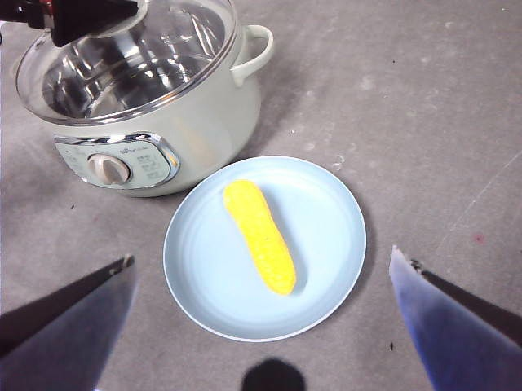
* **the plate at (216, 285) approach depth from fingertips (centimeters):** 18.7
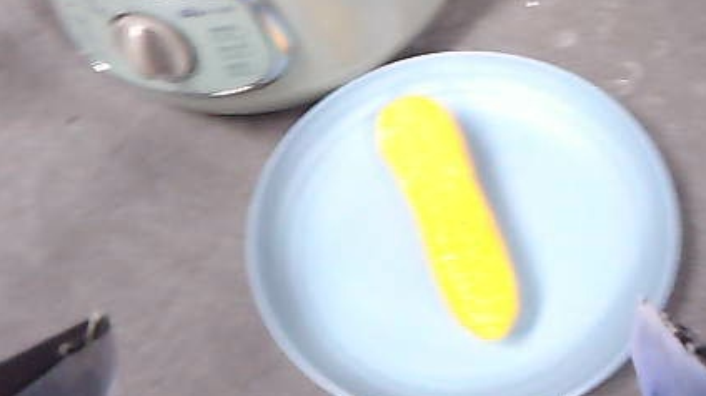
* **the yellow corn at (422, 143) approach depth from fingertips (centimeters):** 22.9
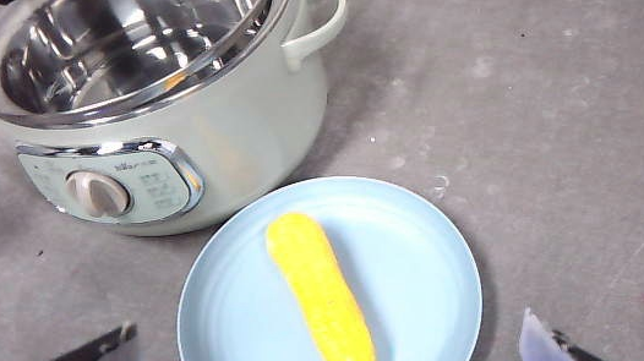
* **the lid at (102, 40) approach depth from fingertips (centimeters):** 39.0
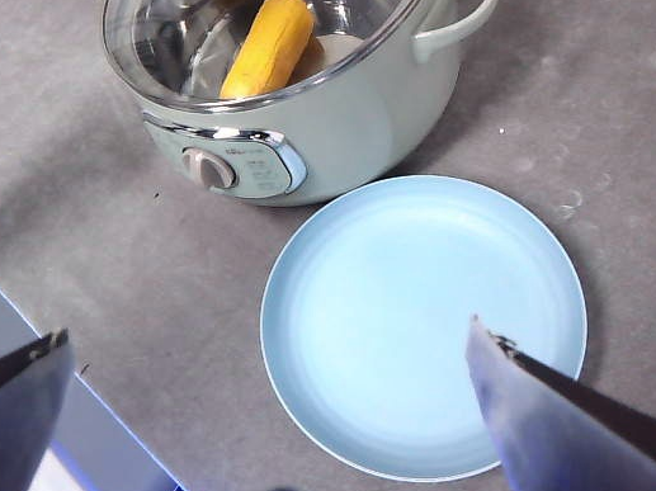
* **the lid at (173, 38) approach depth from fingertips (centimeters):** 37.4
